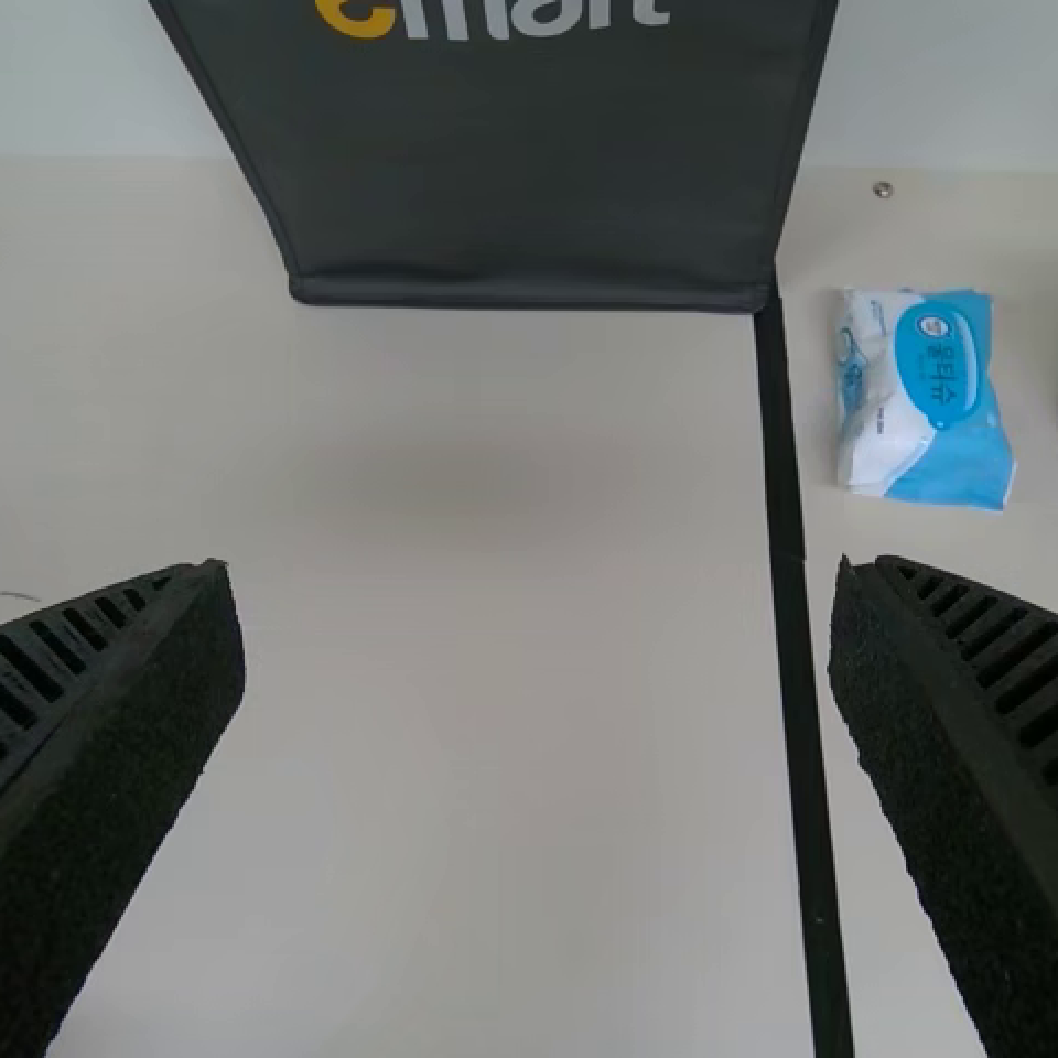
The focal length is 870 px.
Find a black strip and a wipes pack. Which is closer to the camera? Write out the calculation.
Black strip: at (829, 1003), depth ≈ 38.2 cm
Wipes pack: at (922, 439), depth ≈ 44.8 cm
Depths: 38.2 < 44.8
Closer: black strip
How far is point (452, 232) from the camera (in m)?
0.498
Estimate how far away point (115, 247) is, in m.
0.560
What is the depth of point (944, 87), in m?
0.545
